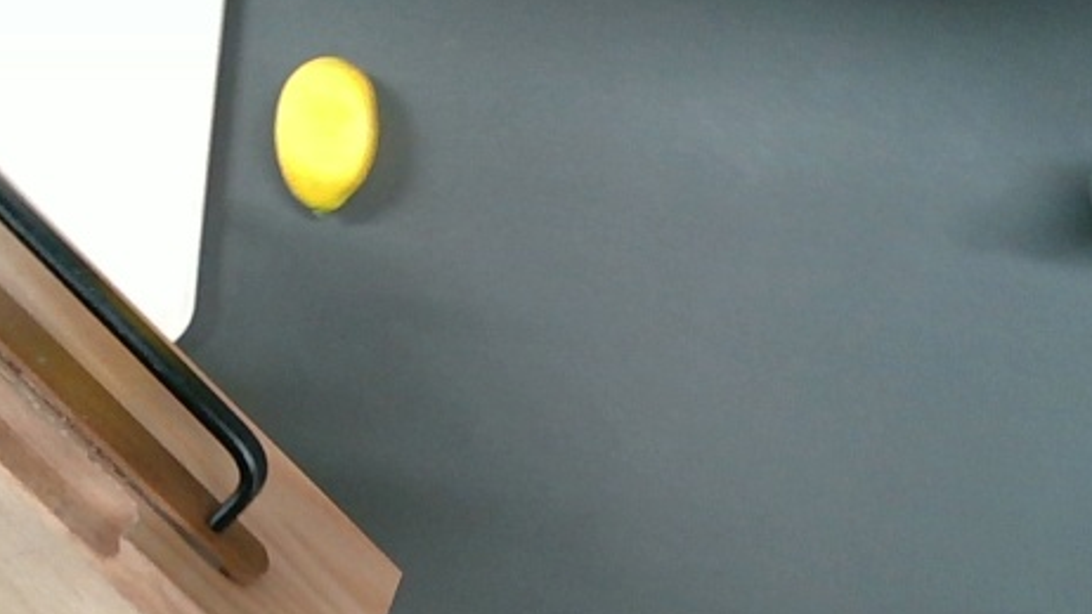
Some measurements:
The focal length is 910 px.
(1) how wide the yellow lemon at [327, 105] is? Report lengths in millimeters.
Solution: 57
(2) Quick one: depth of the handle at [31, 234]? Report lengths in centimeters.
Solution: 20.2
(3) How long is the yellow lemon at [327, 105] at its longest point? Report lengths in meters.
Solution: 0.085
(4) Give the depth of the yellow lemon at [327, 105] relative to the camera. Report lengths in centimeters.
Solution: 50.6
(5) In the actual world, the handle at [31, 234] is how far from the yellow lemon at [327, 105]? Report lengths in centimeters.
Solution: 32.6
